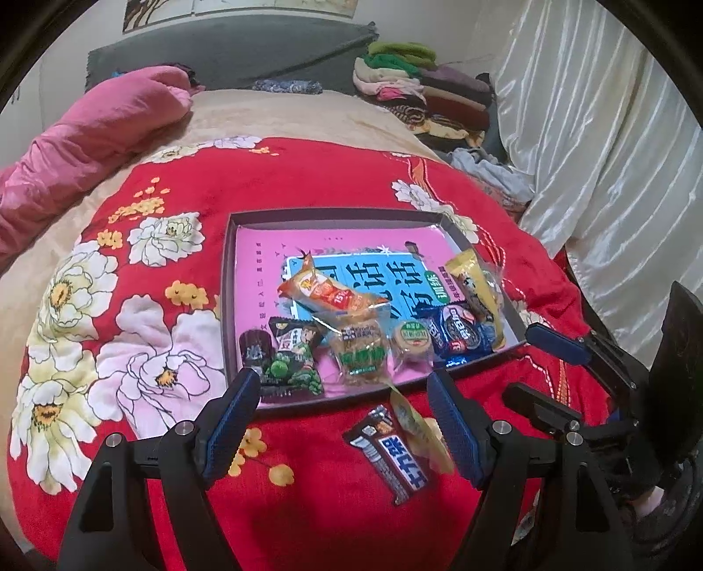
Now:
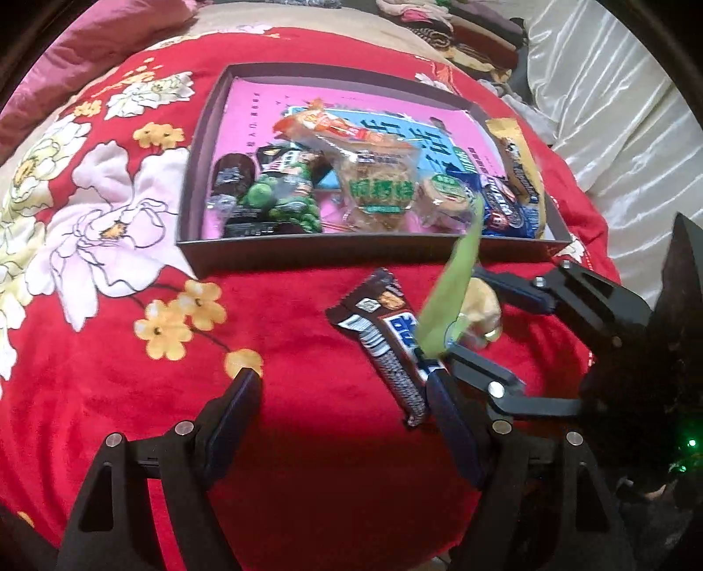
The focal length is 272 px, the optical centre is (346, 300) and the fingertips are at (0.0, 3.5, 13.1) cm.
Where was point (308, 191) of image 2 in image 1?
[311, 365]
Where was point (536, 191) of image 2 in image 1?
[490, 312]
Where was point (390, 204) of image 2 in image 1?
[369, 365]
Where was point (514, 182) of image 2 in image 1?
[472, 306]
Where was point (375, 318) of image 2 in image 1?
[372, 439]
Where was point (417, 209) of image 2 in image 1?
[391, 356]
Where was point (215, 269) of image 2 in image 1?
[256, 419]
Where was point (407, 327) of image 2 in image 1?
[393, 444]
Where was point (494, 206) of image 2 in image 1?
[454, 335]
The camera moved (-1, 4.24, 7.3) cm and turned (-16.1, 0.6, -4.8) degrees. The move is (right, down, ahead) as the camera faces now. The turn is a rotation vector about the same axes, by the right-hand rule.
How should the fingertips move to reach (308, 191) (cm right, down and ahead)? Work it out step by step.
Match in image 1: (311, 365)
Lens distortion: too large to triangulate
Depth by eye ~ 12.2 cm
Right of the camera ~ -1.8 cm
Down from the camera ~ -5.3 cm
From the fingertips = (right, down, depth) - fingertips = (-1.8, -5.3, 12.2) - (0.0, 3.5, 13.1) = (-1.8, -8.8, -0.9) cm
Between the fingers? no
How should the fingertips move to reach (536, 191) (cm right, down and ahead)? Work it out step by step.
Match in image 1: (490, 312)
Lens distortion: too large to triangulate
Depth by eye ~ 16.4 cm
Right of the camera ~ 15.1 cm
Down from the camera ~ -8.7 cm
From the fingertips = (right, down, depth) - fingertips = (15.1, -8.7, 16.4) - (0.0, 3.5, 13.1) = (15.1, -12.2, 3.3) cm
Between the fingers? no
